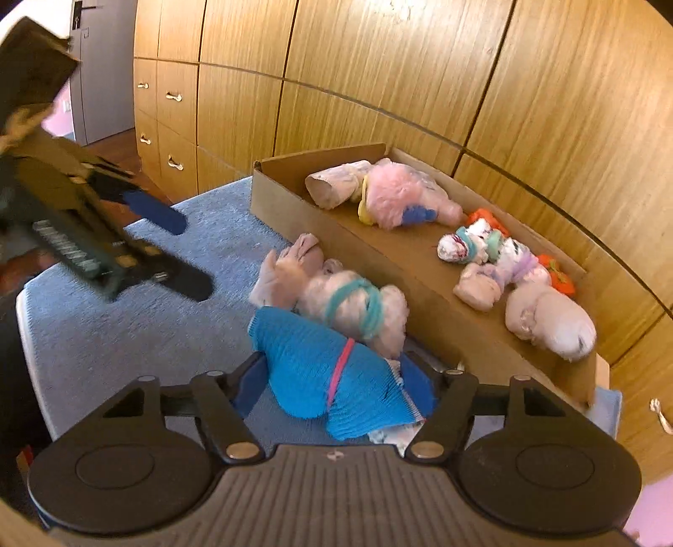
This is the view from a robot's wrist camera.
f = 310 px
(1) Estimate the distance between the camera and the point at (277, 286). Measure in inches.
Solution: It's about 7.8in away.
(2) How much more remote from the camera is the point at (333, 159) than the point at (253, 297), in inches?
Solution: The point at (333, 159) is 4.4in farther back.
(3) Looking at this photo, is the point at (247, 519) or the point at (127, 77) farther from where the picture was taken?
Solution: The point at (127, 77), I'd say.
